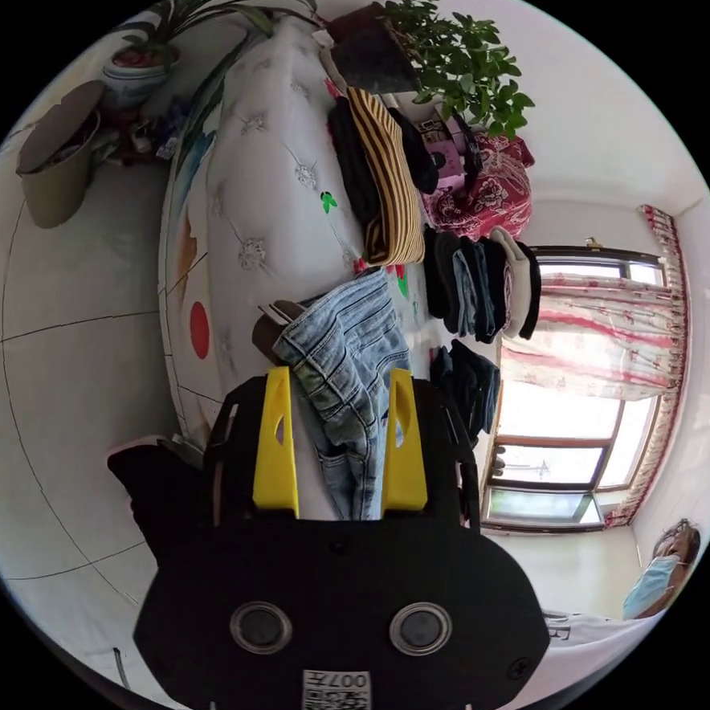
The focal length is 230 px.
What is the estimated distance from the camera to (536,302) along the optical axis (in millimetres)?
733

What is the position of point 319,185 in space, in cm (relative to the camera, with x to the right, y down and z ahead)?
(-5.2, -25.7, 28.8)

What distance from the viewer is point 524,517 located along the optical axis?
6.598 feet

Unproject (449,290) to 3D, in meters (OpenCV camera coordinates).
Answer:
(0.378, -0.261, 0.849)

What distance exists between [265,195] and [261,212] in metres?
0.03

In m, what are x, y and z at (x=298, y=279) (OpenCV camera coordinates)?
(-0.071, -0.096, 0.272)

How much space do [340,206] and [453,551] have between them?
416mm

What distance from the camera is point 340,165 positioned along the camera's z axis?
0.33m

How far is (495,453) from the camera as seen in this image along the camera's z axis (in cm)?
233.7

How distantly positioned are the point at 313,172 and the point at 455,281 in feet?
2.38

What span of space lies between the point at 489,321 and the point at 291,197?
0.90 m

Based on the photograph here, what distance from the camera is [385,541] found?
0.146ft

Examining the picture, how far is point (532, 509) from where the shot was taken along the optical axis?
200.4cm

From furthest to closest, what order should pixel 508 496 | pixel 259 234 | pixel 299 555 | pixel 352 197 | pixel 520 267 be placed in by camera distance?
pixel 508 496, pixel 520 267, pixel 352 197, pixel 259 234, pixel 299 555

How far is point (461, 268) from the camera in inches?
32.08

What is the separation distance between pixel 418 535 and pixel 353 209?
0.44 m

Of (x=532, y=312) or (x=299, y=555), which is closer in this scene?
(x=299, y=555)

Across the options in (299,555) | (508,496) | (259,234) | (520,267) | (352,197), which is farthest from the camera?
(508,496)

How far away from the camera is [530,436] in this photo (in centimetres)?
209.2

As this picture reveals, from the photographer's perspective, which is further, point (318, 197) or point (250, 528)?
point (318, 197)

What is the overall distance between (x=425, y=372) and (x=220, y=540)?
1.03m

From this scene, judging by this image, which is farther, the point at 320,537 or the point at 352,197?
the point at 352,197

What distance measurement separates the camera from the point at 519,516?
2070mm
